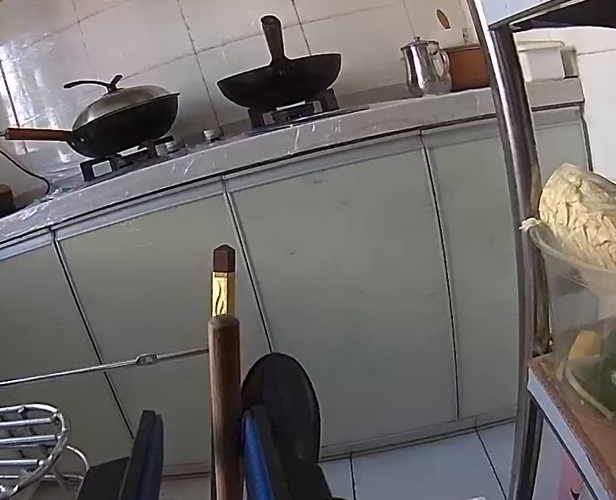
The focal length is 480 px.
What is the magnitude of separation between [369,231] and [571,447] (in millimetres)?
612

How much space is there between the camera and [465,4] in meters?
1.323

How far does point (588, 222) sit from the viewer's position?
38.9 centimetres

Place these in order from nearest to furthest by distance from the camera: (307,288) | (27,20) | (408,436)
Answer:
(307,288), (408,436), (27,20)

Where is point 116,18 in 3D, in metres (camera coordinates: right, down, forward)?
(-0.559, -0.751, 1.318)

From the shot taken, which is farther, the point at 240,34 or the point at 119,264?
the point at 240,34

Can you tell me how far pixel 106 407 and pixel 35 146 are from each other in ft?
3.049

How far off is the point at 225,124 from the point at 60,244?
668mm

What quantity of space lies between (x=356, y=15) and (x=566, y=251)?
1.169 meters

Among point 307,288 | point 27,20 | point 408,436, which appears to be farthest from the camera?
point 27,20

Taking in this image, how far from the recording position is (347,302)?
0.978 metres

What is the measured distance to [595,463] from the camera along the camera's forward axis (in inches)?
12.73

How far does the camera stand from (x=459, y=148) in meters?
0.896

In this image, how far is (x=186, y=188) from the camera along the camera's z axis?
0.911 metres

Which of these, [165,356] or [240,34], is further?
[240,34]

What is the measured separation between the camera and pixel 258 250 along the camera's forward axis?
94.7 cm

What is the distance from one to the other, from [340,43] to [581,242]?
114.8 cm

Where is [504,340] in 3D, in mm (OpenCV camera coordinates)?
(446, 186, 1005)

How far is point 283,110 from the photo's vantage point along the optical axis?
115.3cm

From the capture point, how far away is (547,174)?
90.6 centimetres

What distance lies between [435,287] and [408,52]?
1.979 feet

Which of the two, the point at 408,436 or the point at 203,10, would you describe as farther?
the point at 203,10

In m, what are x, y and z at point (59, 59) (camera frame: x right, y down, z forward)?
(-0.768, -0.647, 1.340)
